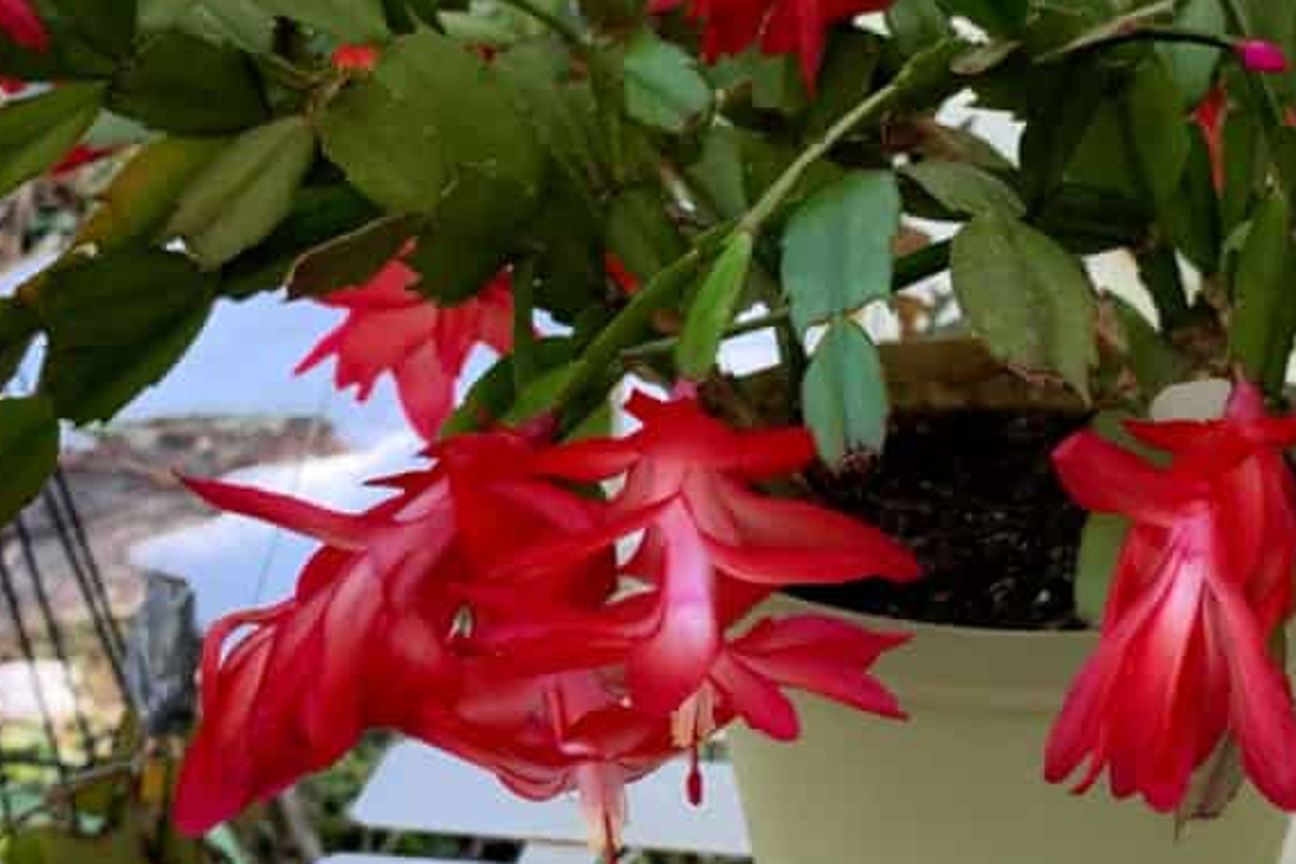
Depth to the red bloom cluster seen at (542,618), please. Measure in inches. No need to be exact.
Somewhere near 27 inches.

